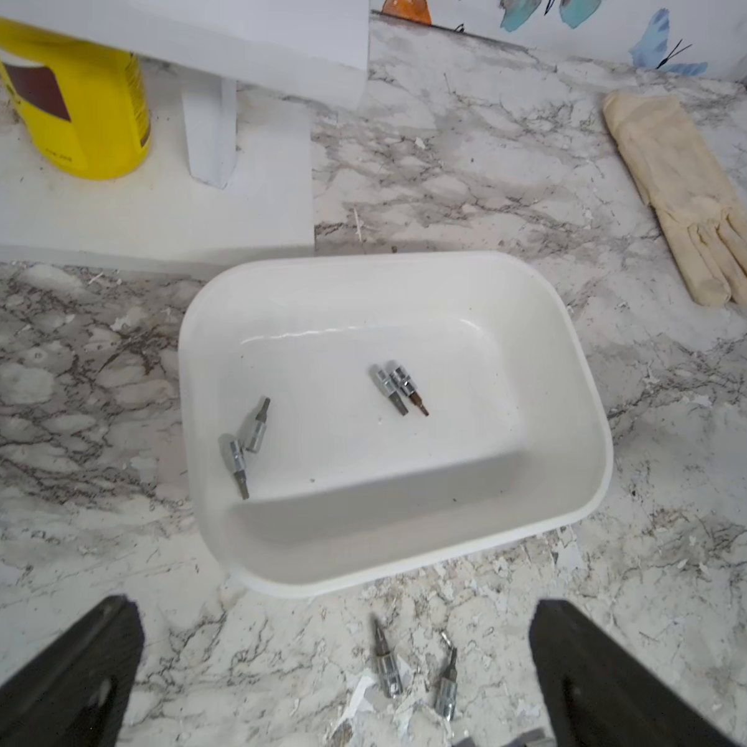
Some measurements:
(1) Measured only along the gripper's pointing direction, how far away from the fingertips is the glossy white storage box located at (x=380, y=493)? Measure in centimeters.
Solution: 15.1
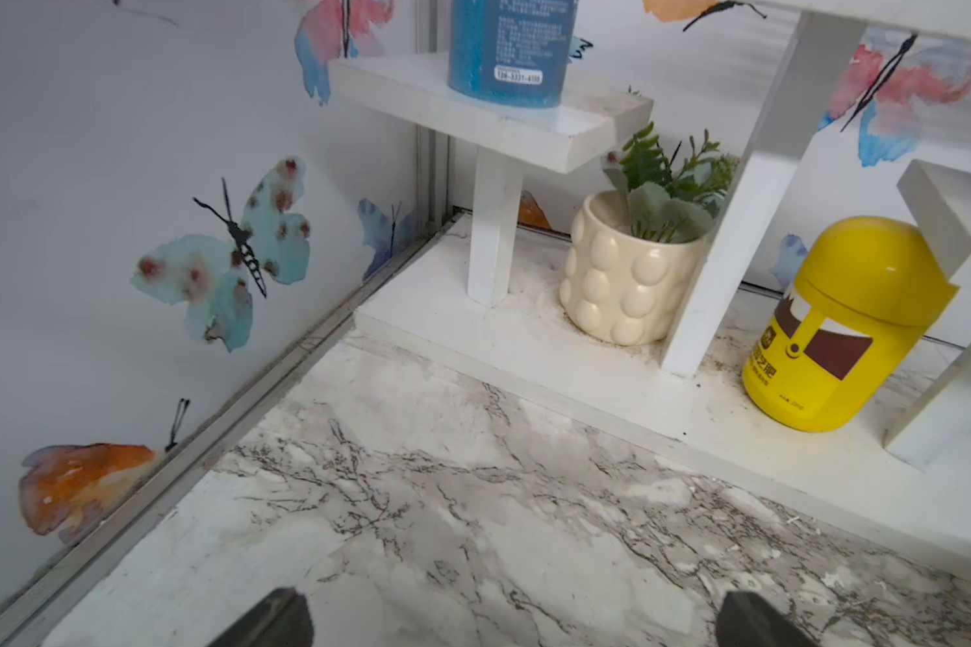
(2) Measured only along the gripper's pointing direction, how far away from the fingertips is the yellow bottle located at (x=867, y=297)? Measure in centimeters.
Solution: 16.2
